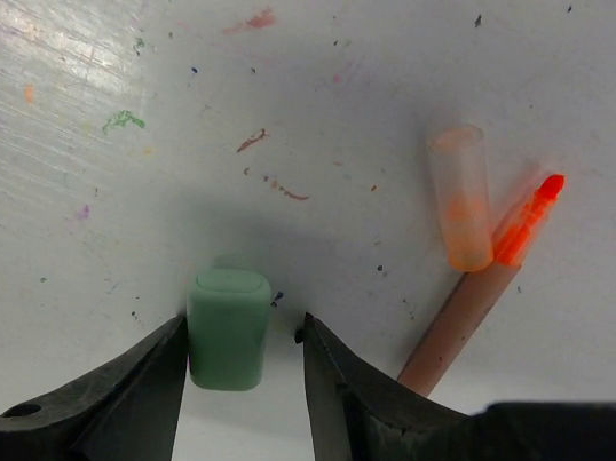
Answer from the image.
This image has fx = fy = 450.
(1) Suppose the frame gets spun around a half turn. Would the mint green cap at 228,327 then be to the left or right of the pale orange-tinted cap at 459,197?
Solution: right
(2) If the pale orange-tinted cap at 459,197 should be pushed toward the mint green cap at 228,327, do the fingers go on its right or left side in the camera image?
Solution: right
